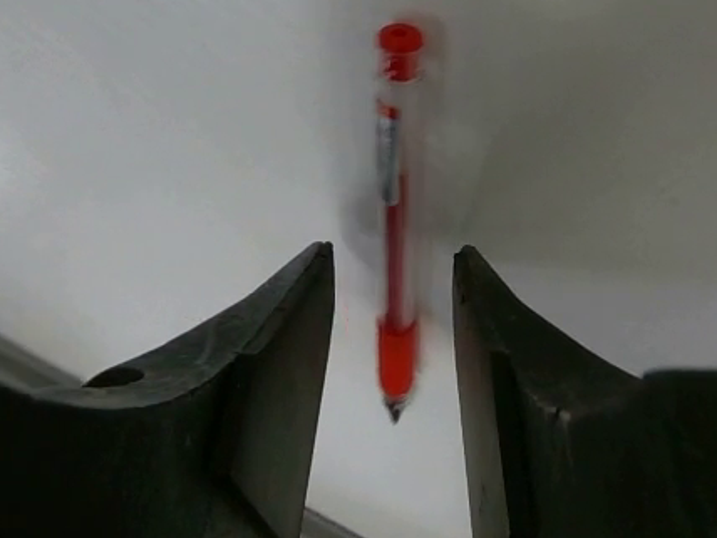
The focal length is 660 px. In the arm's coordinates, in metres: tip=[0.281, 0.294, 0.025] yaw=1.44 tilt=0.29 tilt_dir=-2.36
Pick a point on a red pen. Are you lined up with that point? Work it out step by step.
Red pen: pixel (394, 198)
Where the gripper would land: (400, 235)
Gap right in the picture ≈ -0.001 m
Gap up in the picture ≈ 0.011 m
Picture right, in the arm's axes = (cos(yaw), sin(yaw)) = (cos(1.44), sin(1.44)) = (0.130, 0.991)
Picture up, in the arm's axes = (-sin(yaw), cos(yaw)) = (-0.991, 0.130)
Move = gap right × picture right + gap up × picture up = -0.001 × (0.130, 0.991) + 0.011 × (-0.991, 0.130) = (-0.011, 0.000) m
New position = tip + move = (0.281, 0.294) + (-0.011, 0.000) = (0.270, 0.294) m
Length of the move = √((-0.011)² + 0.000²) = 0.011 m
Lined up (within 0.02 m)? 0.011 < 0.02, so yes
